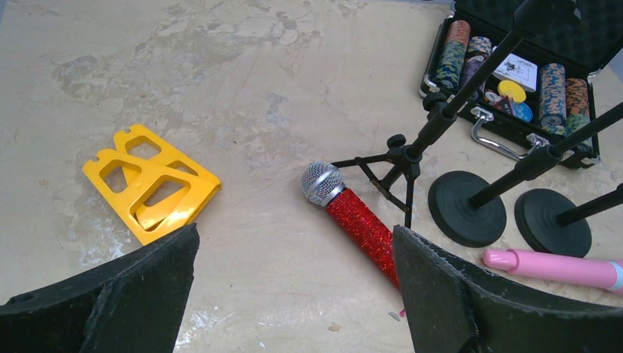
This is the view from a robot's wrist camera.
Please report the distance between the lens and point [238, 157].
Point [238, 157] sits about 16.5 inches away.

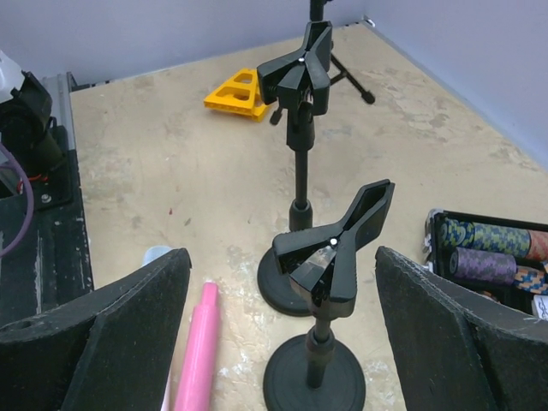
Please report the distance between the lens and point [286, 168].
Point [286, 168] sits about 24.2 inches away.

